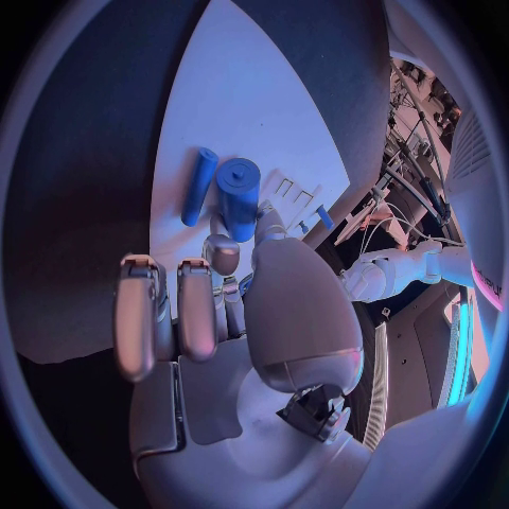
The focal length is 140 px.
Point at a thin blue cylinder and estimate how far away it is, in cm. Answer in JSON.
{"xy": [199, 186], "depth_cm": 9.0}
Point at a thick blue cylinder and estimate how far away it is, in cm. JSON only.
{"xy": [238, 195], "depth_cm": 9.7}
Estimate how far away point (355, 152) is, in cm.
20.6
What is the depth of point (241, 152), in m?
0.104
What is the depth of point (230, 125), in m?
0.083
